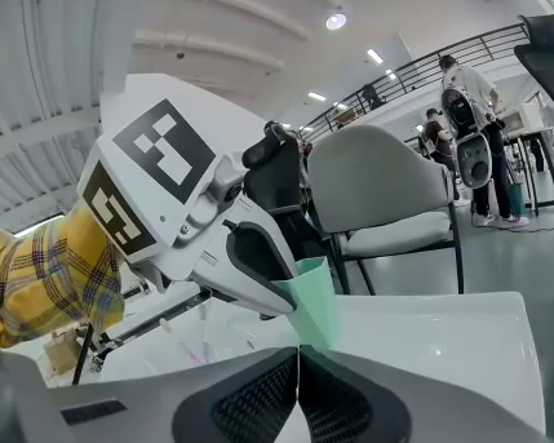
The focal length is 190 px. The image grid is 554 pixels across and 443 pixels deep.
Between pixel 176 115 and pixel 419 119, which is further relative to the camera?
pixel 419 119

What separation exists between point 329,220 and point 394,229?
0.302 meters

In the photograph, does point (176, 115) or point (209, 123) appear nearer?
point (176, 115)

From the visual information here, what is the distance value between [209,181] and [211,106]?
3.817m

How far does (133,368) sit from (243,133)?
11.861ft

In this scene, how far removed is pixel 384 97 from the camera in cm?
464.2

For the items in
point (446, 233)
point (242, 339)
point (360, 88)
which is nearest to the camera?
point (242, 339)

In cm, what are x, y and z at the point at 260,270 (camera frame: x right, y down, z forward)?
(-1.8, 5.0, 19.6)

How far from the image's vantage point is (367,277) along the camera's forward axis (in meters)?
0.922

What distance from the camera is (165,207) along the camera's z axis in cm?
10.3

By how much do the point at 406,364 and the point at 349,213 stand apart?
48.9cm

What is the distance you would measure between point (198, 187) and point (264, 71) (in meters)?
7.156

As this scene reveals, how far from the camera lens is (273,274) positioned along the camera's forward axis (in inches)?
7.45

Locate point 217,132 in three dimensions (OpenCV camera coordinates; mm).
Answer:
(-961, -1439, 3040)

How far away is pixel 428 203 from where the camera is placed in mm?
444

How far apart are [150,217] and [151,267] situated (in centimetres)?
5.6

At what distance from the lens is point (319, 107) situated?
5.776 m

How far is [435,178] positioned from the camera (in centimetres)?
43.4

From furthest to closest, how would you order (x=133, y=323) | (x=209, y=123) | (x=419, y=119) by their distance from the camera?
1. (x=419, y=119)
2. (x=209, y=123)
3. (x=133, y=323)

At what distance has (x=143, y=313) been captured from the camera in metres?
0.742

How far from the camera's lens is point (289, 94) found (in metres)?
5.812

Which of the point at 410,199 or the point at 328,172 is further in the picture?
the point at 328,172

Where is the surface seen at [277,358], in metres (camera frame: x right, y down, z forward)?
(-0.001, 0.070, 0.086)
